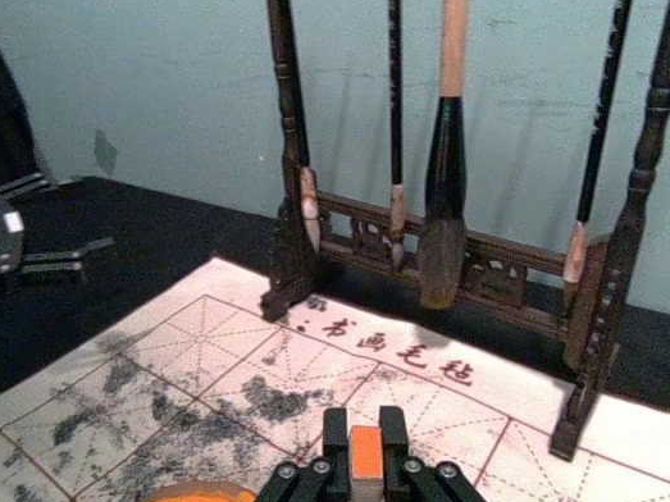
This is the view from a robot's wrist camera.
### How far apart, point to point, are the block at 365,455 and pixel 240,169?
The distance is about 0.524 metres.

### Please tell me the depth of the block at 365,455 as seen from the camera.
It's roughly 0.140 metres from the lens.

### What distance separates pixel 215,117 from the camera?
Depth: 0.611 metres.

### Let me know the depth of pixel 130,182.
Looks like 0.779 metres.

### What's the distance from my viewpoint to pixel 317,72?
Close to 0.500 metres.

